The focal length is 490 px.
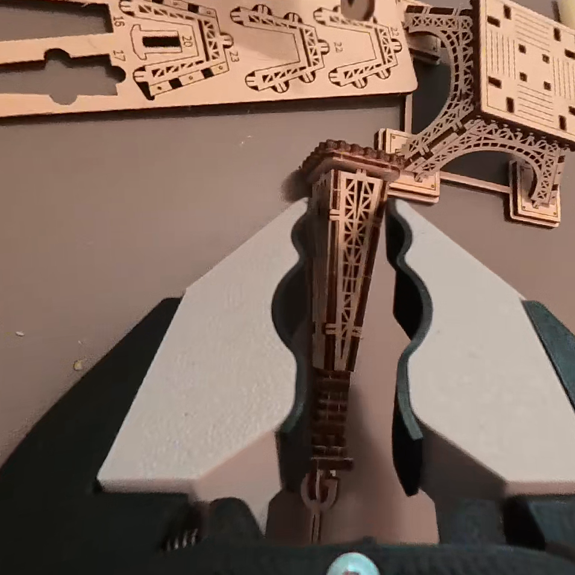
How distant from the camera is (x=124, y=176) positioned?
149mm

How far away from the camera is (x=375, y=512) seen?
0.511ft

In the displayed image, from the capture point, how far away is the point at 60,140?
0.477 ft

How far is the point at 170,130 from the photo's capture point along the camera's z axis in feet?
0.505

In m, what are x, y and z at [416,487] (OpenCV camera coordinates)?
(0.021, 0.031, 0.078)

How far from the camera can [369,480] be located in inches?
6.17

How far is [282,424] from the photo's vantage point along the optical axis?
0.240 ft

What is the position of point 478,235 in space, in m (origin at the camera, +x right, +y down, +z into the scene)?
(0.075, -0.021, 0.180)

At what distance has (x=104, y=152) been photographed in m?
0.148

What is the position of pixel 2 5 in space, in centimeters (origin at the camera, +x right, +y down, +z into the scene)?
(-8.1, -8.2, 14.6)

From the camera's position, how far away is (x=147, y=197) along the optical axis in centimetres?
15.0

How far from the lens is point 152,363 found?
0.278 ft
